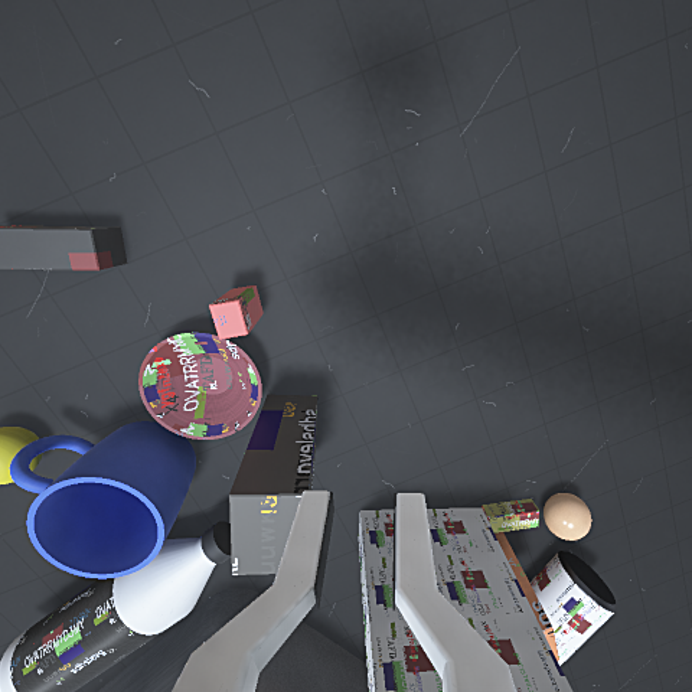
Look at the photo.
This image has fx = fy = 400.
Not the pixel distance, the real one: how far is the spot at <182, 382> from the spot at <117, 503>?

11.9 centimetres

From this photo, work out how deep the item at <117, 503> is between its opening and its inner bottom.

7.9 centimetres

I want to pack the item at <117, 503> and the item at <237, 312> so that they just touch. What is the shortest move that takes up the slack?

11.0 centimetres

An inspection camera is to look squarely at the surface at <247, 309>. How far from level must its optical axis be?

1 degree

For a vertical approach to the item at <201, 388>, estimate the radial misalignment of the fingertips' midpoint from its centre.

11.6 centimetres

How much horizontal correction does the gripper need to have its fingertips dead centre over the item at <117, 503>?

20.4 centimetres

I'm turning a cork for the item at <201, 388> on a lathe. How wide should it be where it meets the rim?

8.2 centimetres

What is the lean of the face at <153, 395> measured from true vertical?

43 degrees

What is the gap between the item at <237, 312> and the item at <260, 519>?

6.8 centimetres

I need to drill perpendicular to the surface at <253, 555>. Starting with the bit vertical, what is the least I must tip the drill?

0 degrees

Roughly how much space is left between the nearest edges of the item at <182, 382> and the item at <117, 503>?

1.4 centimetres

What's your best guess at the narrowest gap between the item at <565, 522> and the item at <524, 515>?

0.6 centimetres

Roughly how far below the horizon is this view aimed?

72 degrees

